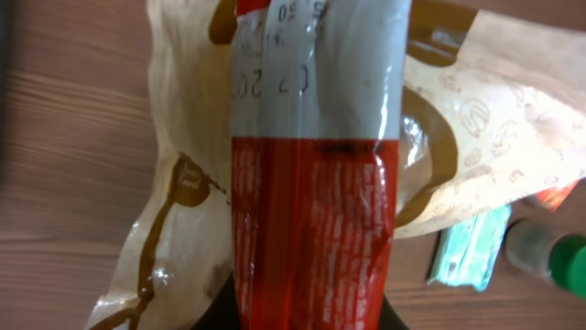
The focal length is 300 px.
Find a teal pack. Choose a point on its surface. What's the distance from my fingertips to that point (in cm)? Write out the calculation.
Where the fingertips would meet: pixel (290, 271), depth ~ 9.5 cm
Teal pack: pixel (471, 241), depth ~ 36.8 cm
Ahead = object depth - fingertip depth = 36.8 - 9.5 = 27.3 cm
Right of the fingertips ~ 22.2 cm
Down from the fingertips ~ 6.0 cm
Straight-line distance = sqrt(ahead**2 + right**2 + down**2) = sqrt(27.3**2 + 22.2**2 + 6.0**2) = 35.7 cm
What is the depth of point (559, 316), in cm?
43.4
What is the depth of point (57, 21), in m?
0.290
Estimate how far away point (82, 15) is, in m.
0.293
